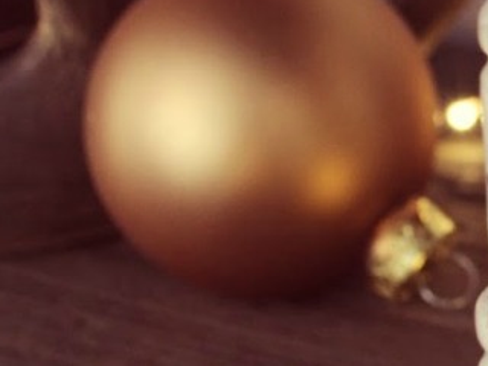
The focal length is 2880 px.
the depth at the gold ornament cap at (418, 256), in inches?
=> 26.0 inches
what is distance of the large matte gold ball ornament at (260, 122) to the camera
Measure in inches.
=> 25.4 inches
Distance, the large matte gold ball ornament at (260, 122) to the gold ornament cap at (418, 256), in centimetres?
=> 4.9 centimetres
